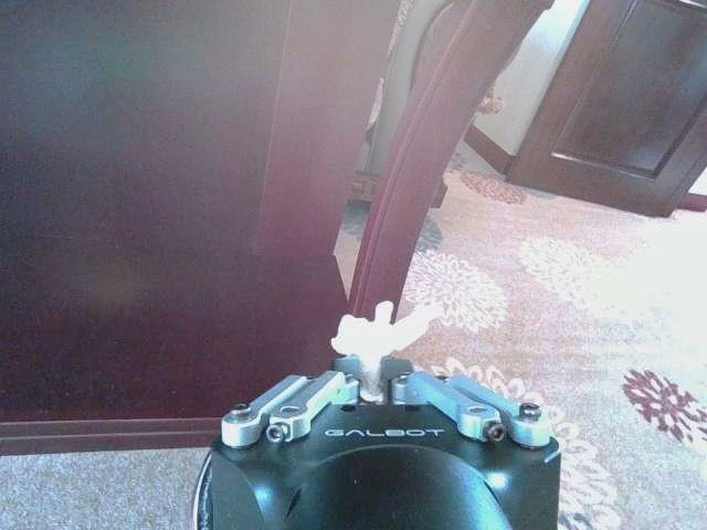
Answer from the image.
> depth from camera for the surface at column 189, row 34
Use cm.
68.3 cm.
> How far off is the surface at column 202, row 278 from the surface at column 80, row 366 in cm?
26.6 cm.
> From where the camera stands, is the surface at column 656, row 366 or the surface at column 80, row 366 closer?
The surface at column 80, row 366.
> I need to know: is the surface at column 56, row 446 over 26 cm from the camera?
Yes.
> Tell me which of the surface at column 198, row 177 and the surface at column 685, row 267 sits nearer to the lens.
The surface at column 198, row 177.
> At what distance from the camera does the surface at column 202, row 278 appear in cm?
84.9 cm.
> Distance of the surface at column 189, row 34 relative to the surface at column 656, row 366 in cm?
130.1 cm.
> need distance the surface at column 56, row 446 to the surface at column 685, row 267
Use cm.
204.7 cm.
